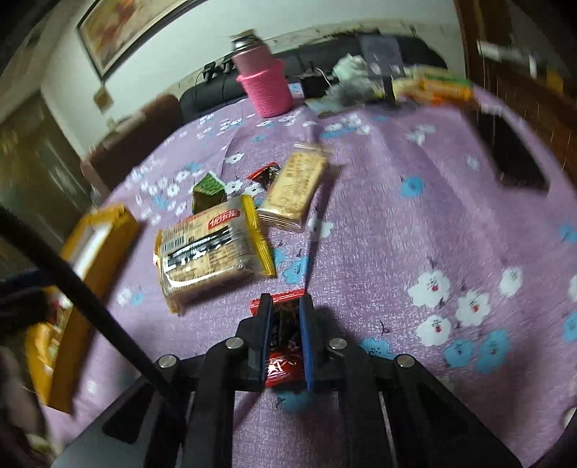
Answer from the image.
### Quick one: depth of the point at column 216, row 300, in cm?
15.6

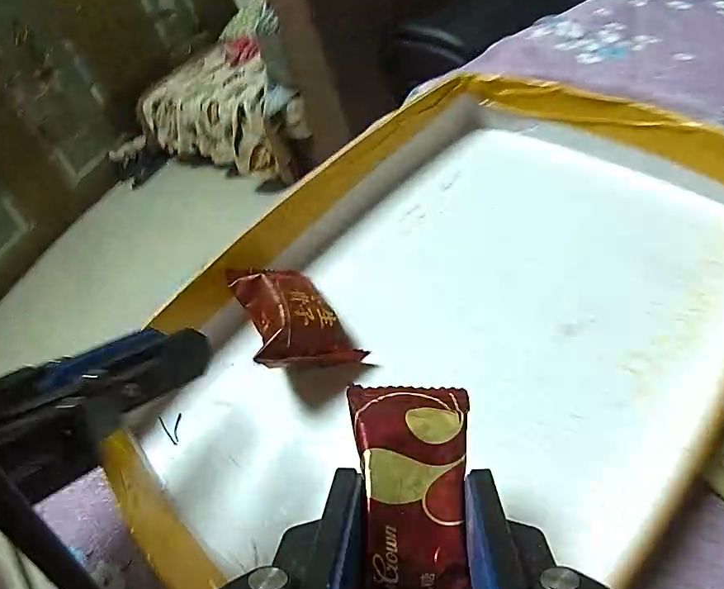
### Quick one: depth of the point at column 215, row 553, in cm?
18.7

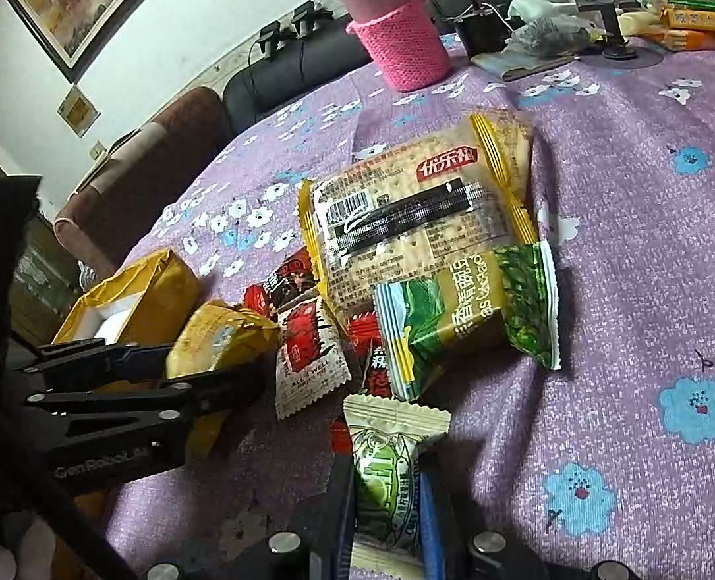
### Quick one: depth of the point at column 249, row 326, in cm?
18.5

